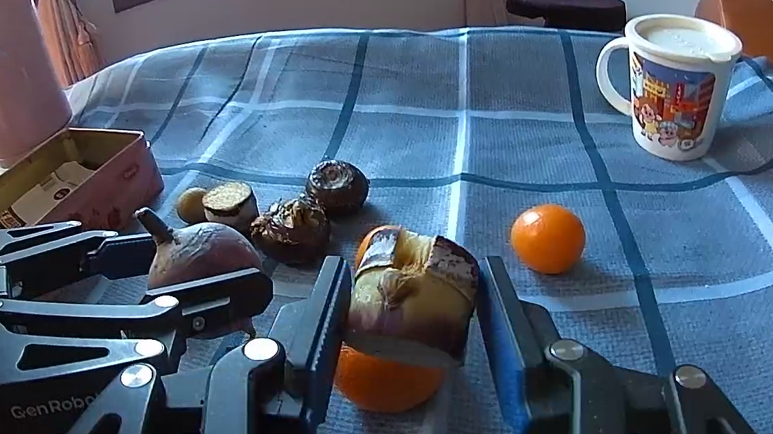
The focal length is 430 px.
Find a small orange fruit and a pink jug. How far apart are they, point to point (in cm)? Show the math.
Small orange fruit: pixel (548, 235), depth ≈ 19.9 cm
Pink jug: pixel (44, 116), depth ≈ 39.1 cm
Difference in the image plane ≈ 53.9 cm
Depth difference = 39.1 − 19.9 = 19.2 cm
Distance = √(difference in the image plane² + depth difference²) = √(53.9² + 19.2²) = 57.2 cm
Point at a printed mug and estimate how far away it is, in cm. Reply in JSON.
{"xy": [679, 57], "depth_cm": 24.4}
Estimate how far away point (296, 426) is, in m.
0.06
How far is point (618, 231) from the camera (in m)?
0.23
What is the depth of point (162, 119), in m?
0.41
